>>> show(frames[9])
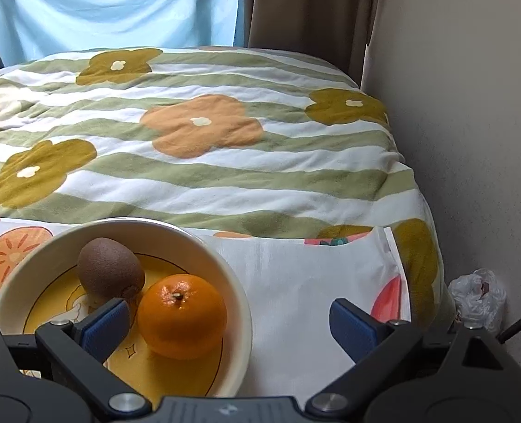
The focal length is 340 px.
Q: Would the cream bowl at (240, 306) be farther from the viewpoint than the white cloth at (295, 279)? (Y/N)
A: N
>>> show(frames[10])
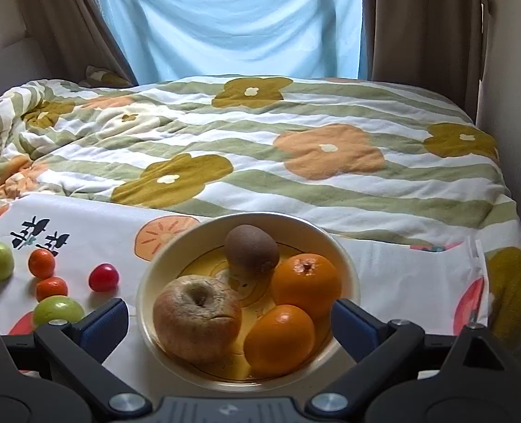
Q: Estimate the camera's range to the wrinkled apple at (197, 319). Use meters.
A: 0.237 metres or so.
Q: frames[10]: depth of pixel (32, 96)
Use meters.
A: Somewhere near 1.110 metres.
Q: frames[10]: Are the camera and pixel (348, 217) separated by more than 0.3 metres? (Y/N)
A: Y
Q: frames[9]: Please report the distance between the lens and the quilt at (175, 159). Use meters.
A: Close to 0.685 metres.
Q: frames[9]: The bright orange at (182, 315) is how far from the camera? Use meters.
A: Approximately 0.203 metres.
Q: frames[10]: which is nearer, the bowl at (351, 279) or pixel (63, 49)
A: The bowl at (351, 279) sits closer.
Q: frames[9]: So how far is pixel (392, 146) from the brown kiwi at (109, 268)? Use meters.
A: Approximately 0.697 metres.
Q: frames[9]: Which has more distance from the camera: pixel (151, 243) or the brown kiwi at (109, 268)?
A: I'd go with pixel (151, 243).
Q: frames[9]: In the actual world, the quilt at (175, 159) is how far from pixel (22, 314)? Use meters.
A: Straight line: 0.504 metres.
